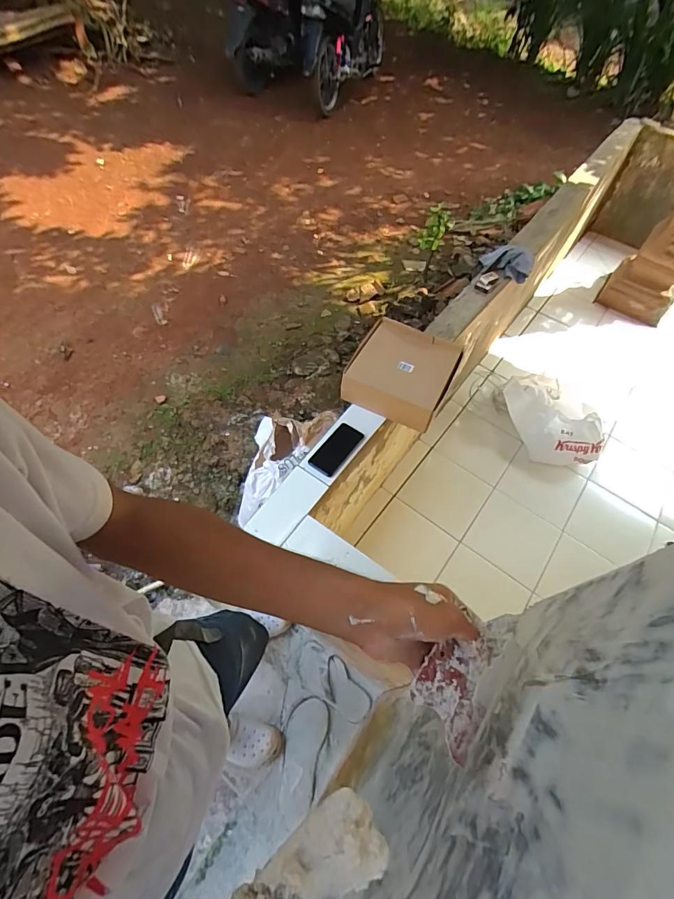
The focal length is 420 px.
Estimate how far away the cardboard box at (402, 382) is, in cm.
116.8
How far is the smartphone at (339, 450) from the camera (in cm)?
108.0
